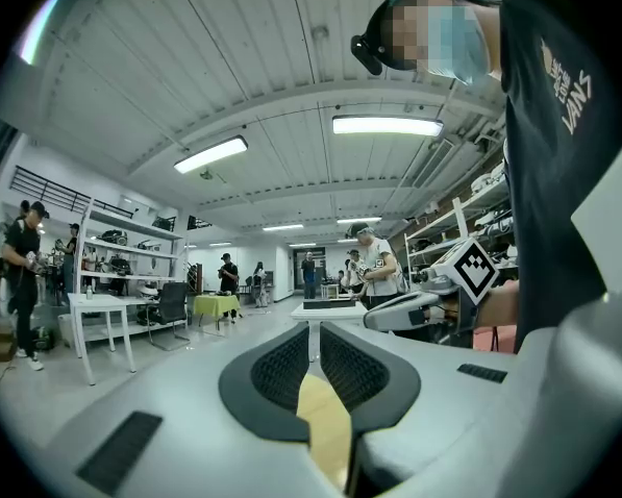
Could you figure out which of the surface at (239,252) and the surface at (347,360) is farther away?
The surface at (239,252)
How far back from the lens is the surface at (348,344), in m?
0.08 m
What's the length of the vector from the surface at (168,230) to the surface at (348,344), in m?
3.72 m
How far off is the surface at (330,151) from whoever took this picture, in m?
2.31 m
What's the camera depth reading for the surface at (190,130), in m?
1.45 m
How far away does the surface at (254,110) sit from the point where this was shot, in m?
1.37 m
